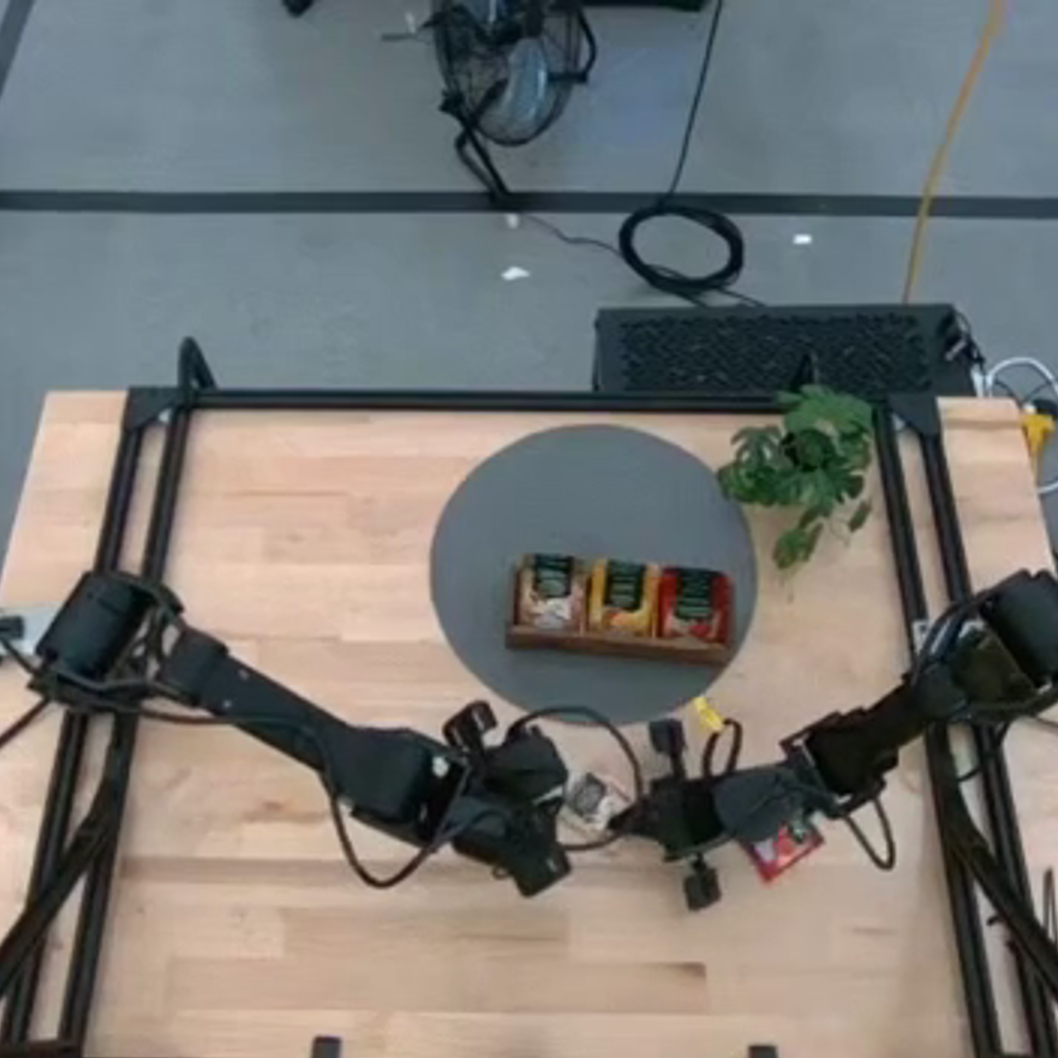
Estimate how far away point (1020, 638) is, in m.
0.667
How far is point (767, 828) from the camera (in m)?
0.809
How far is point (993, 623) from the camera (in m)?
0.682
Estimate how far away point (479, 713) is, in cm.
90.7
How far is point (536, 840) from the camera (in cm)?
76.5
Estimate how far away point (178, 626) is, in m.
0.682
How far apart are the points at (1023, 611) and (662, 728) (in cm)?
37.0
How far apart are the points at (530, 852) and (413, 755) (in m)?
0.121
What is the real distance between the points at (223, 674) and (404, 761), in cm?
15.8
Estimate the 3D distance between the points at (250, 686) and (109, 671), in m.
0.102
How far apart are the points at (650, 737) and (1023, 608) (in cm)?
38.3
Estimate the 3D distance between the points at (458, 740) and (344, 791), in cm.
20.5
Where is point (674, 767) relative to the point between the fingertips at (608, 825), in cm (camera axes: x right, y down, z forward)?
6.3, -6.5, -2.8
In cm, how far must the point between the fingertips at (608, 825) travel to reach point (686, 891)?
11.0
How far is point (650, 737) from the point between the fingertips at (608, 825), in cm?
11.1
